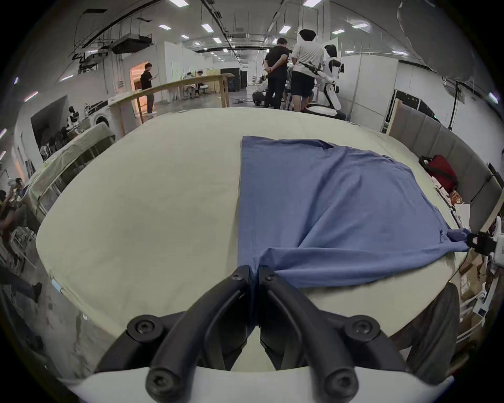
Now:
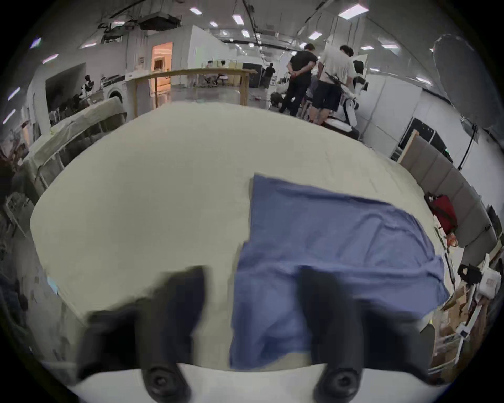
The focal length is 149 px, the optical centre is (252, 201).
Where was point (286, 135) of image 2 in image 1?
[267, 123]
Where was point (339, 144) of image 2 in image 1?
[322, 124]
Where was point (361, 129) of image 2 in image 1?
[346, 111]
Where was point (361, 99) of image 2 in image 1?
[341, 82]
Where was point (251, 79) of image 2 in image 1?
[231, 83]
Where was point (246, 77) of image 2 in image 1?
[223, 81]
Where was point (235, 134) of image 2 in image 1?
[218, 130]
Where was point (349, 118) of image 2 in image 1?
[332, 103]
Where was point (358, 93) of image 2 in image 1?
[336, 76]
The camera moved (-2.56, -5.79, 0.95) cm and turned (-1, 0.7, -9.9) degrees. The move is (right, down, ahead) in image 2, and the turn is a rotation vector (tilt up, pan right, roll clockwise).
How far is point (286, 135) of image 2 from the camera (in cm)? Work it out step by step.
In image 1: (267, 123)
Lens distortion: too large to triangulate
Depth by eye ≈ 58.0 cm
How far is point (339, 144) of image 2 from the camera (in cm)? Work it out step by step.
In image 1: (322, 124)
Lens distortion: too large to triangulate
Depth by eye ≈ 67.1 cm
